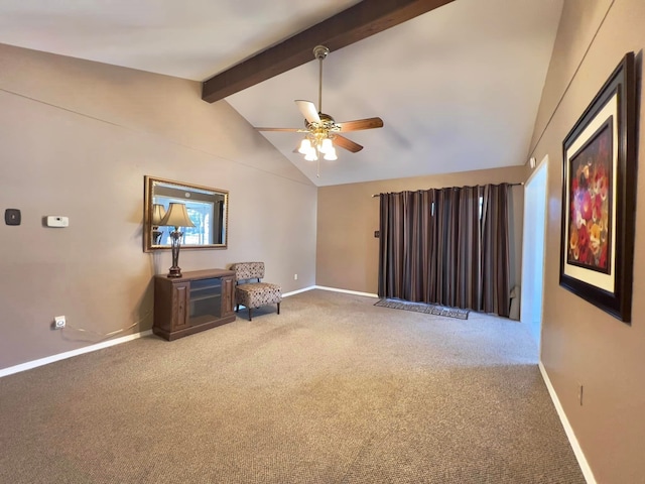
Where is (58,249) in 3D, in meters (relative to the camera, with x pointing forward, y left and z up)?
(2.68, 2.56, -0.07)

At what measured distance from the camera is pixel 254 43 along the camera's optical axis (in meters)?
2.80

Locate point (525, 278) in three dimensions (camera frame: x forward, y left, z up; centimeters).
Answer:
(413, -305, -55)

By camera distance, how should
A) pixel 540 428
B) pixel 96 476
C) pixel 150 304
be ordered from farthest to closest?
pixel 150 304
pixel 540 428
pixel 96 476

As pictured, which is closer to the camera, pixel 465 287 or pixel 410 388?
pixel 410 388

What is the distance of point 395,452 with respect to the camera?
1.63m

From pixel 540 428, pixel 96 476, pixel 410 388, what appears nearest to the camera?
pixel 96 476

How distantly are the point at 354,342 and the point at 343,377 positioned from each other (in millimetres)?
839

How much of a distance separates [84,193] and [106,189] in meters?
0.20

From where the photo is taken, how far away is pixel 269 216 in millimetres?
5145

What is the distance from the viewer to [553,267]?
7.73ft

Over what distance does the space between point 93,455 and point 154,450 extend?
325 millimetres

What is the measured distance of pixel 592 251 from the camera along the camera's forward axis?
1493 mm

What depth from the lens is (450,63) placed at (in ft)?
9.32

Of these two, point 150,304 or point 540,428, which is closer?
point 540,428

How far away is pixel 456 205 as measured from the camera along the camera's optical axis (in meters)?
4.75

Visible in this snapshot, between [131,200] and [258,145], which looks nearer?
[131,200]

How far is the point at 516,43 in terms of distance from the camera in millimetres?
2545

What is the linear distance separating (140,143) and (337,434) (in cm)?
358

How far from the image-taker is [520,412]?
6.57ft

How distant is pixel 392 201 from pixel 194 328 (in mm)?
3988

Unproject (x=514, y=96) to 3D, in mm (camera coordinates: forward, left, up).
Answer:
(3146, -2192, 1663)

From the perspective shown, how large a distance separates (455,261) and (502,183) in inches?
57.3
